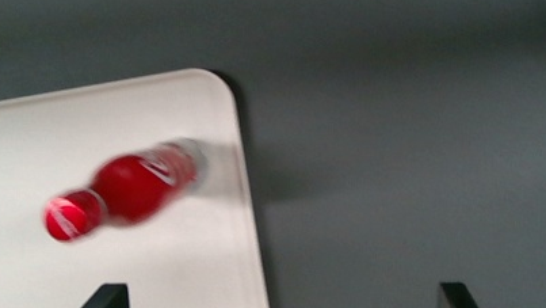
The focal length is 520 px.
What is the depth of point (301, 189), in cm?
46.7
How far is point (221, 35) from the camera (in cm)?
46.6
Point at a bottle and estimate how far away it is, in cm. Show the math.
Location: (134, 183)
Edges: (114, 157), (133, 222)
Span in the image = √((133 - 114)² + (222 - 157)²) = 68 px
True span ≈ 4.6 cm
Depth = focal length · true span / span in the image = 520 · 4.6 / 68 = 35.2 cm
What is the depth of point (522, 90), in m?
0.446
